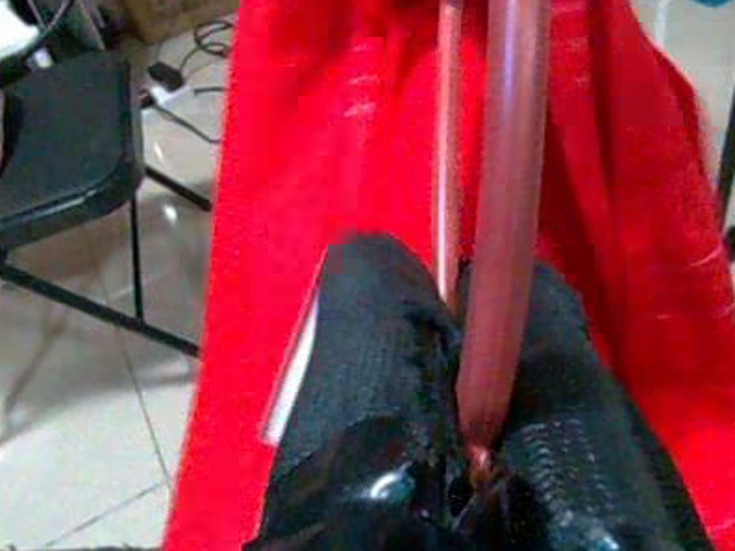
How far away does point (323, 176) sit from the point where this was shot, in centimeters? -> 14.3 centimeters
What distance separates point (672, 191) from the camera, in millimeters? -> 135 millimeters
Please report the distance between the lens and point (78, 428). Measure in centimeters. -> 115.3 centimeters
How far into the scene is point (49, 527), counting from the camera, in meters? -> 1.054 meters
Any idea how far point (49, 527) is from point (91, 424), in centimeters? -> 15.4 centimeters
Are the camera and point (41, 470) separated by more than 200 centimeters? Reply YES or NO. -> NO
